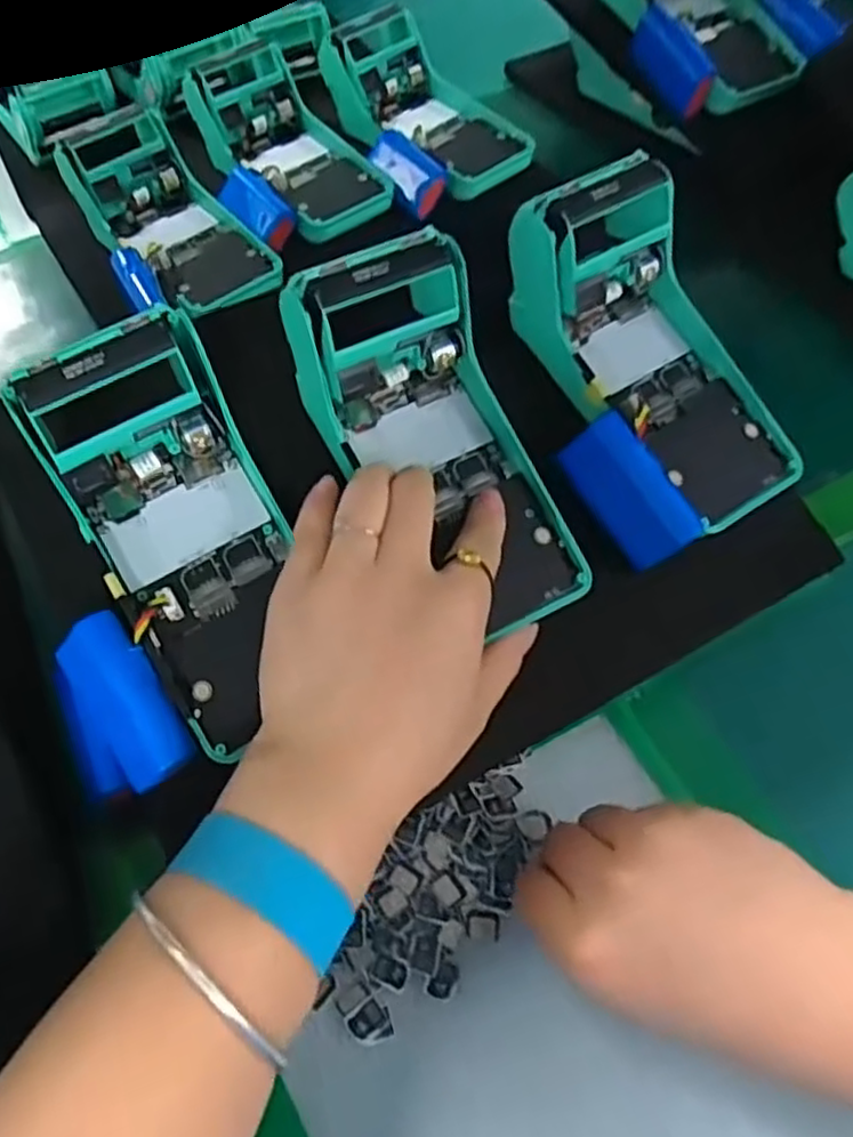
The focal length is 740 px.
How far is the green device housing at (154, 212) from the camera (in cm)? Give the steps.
Edge pixels: (81, 126), (235, 304)
Real size ≈ 16.0 cm
Size in the image = √((235 − 81)² + (304 − 126)²) = 235 px
Depth = focal length × real size / size in the image = 740 × 16.0 / 235 = 50.4 cm
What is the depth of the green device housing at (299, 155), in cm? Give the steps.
Edge pixels: (207, 59), (350, 230)
Real size ≈ 16.4 cm
Size in the image = √((350 − 207)² + (230 − 59)²) = 223 px
Depth = focal length × real size / size in the image = 740 × 16.4 / 223 = 54.4 cm
